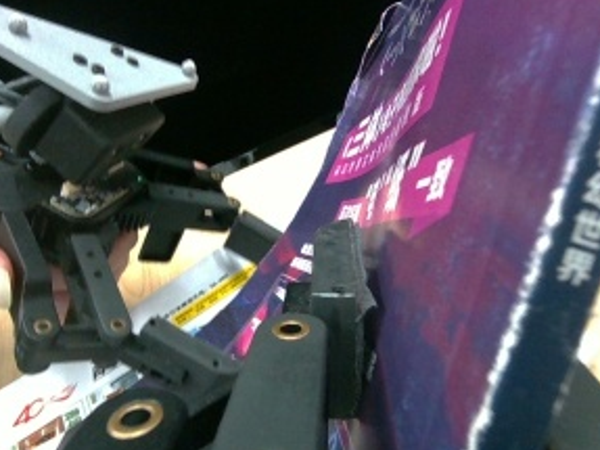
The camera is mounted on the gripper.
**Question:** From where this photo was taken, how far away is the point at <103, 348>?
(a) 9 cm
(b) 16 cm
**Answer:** b

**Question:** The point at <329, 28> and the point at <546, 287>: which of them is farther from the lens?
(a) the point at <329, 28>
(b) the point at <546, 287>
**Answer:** a

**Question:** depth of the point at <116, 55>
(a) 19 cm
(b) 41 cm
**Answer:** a

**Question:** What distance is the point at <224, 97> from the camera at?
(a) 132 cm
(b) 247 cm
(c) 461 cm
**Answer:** a

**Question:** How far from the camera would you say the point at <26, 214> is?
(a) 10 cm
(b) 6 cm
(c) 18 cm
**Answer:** c

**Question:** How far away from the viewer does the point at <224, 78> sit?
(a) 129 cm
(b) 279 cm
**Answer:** a

